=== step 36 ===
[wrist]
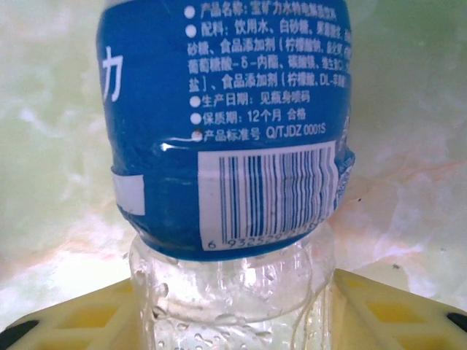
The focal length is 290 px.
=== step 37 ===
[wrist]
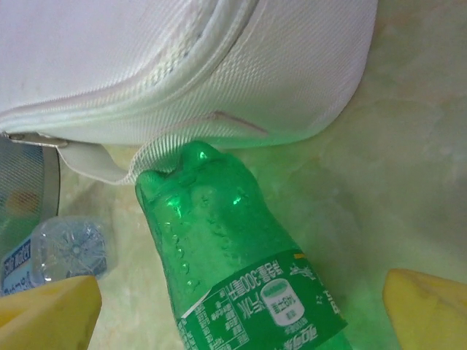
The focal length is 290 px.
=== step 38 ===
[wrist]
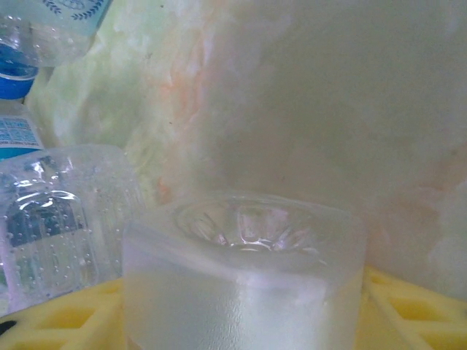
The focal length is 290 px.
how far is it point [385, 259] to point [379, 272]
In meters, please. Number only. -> 0.005
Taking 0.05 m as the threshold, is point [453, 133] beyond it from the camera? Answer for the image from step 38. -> yes
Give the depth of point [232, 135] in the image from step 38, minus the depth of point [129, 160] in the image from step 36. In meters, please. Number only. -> 0.051
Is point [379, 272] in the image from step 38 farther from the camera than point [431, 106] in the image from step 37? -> no
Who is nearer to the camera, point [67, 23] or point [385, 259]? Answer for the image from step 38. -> point [385, 259]
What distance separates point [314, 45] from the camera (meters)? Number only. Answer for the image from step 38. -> 0.093
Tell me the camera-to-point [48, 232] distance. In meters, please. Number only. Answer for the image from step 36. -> 0.135
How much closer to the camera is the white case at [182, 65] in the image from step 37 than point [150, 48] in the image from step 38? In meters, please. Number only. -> 0.065
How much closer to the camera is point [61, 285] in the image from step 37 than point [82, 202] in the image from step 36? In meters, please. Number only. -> 0.048
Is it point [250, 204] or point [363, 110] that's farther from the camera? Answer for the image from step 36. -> point [363, 110]
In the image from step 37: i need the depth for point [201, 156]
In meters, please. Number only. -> 0.108
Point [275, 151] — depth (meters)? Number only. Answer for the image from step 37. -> 0.156
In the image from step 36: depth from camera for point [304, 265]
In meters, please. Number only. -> 0.078
